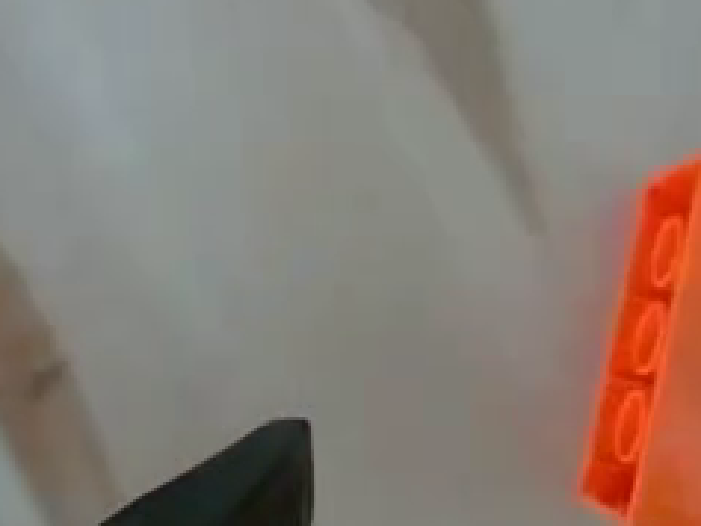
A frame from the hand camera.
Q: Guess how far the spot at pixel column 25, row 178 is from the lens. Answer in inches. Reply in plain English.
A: The distance from the camera to the spot at pixel column 25, row 178 is 7.1 in.
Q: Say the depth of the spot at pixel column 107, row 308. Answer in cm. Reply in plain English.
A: The estimated depth of the spot at pixel column 107, row 308 from the camera is 17.9 cm.
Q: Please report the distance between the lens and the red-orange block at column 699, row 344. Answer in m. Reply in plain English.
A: The estimated depth of the red-orange block at column 699, row 344 from the camera is 0.147 m.
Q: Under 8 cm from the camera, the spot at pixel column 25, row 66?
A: Nope.
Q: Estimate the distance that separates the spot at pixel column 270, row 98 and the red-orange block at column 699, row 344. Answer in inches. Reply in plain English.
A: The 3D distance between the spot at pixel column 270, row 98 and the red-orange block at column 699, row 344 comes to 3.6 in.
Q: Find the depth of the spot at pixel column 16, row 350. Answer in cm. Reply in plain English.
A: The estimated depth of the spot at pixel column 16, row 350 from the camera is 17.8 cm.
